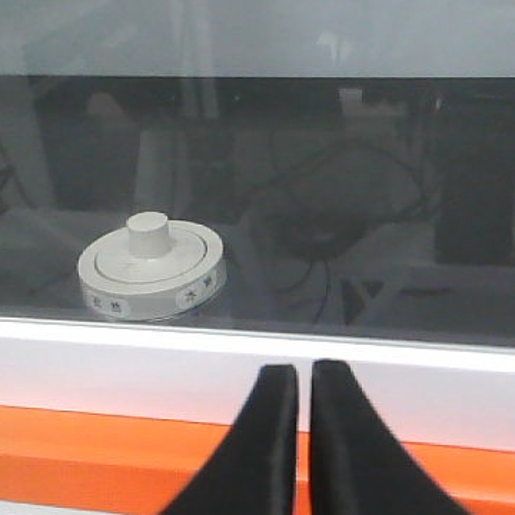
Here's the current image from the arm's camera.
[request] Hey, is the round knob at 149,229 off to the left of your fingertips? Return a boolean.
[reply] true
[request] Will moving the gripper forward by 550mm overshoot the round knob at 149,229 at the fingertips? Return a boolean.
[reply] true
